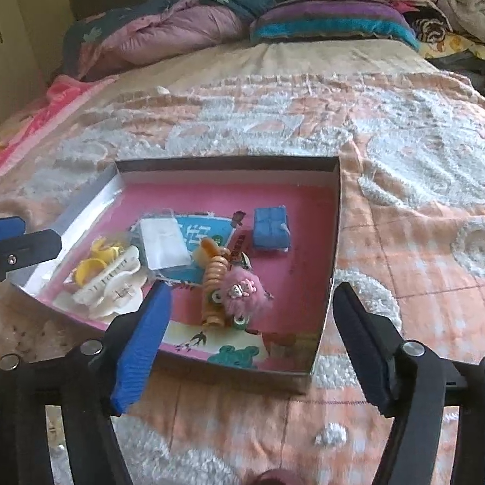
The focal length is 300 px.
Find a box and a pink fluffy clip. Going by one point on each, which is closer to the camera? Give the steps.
Box: pixel (214, 196), depth ≈ 34.3 cm
Pink fluffy clip: pixel (244, 298), depth ≈ 20.1 cm
Depths: 20.1 < 34.3
Answer: pink fluffy clip
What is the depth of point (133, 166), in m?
0.388
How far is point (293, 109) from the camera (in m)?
0.501
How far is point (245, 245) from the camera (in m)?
0.276
